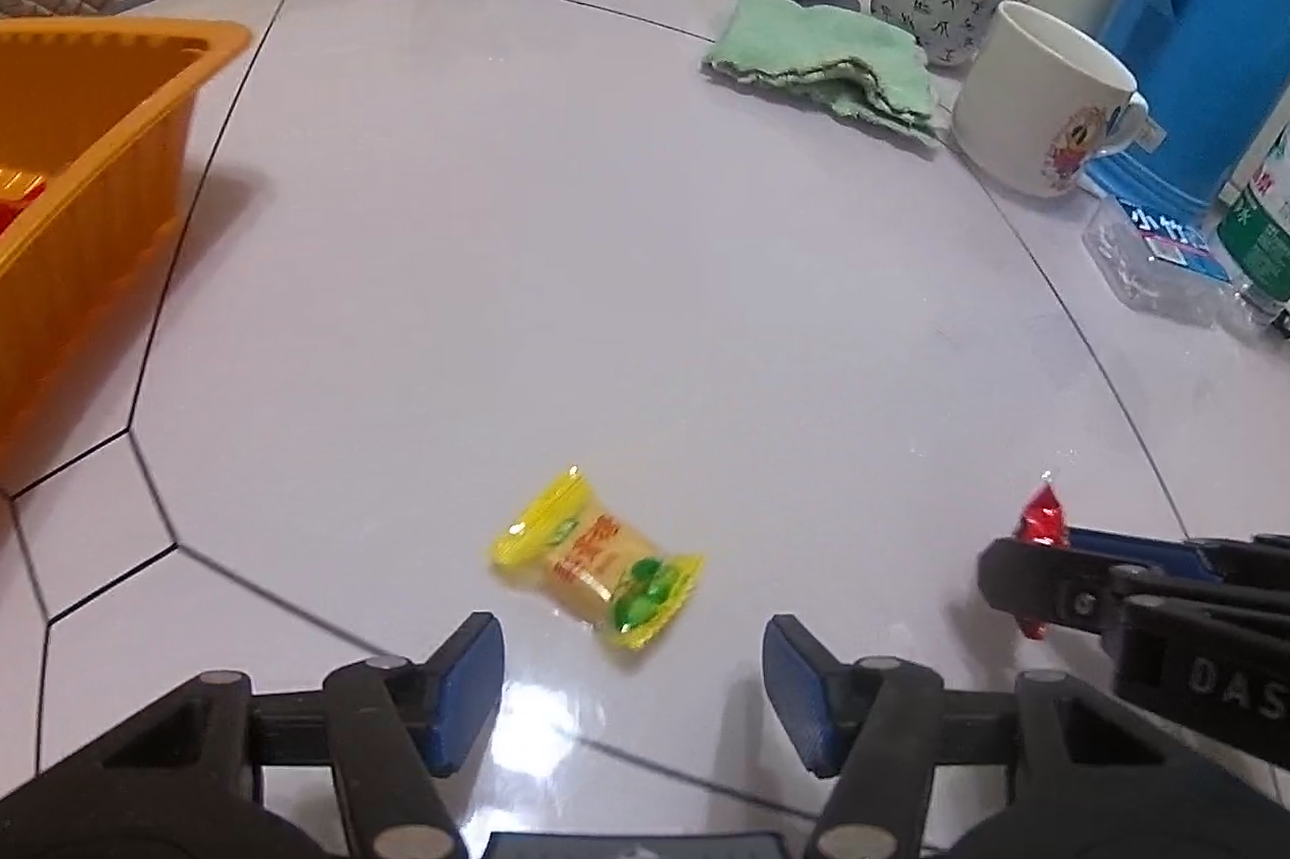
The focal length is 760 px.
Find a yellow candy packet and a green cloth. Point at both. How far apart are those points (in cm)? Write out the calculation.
Yellow candy packet: pixel (591, 560), depth ≈ 17.8 cm
Green cloth: pixel (856, 65), depth ≈ 33.1 cm
Gap across the image ≈ 24.7 cm
Depth gap = 33.1 - 17.8 = 15.3 cm
Total distance = √(gap across the image² + depth gap²) = √(24.7² + 15.3²) = 29.1 cm
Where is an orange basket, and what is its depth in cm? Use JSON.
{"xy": [83, 107], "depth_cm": 21.3}
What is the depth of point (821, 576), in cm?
20.3
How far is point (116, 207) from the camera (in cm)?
18.5
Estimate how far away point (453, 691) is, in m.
0.11
